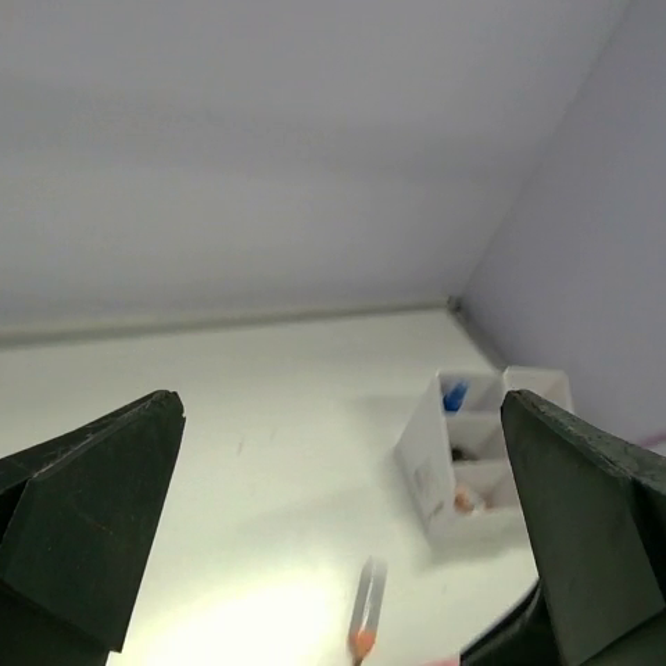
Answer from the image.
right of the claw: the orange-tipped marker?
Yes

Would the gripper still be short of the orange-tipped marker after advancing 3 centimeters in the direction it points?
Yes

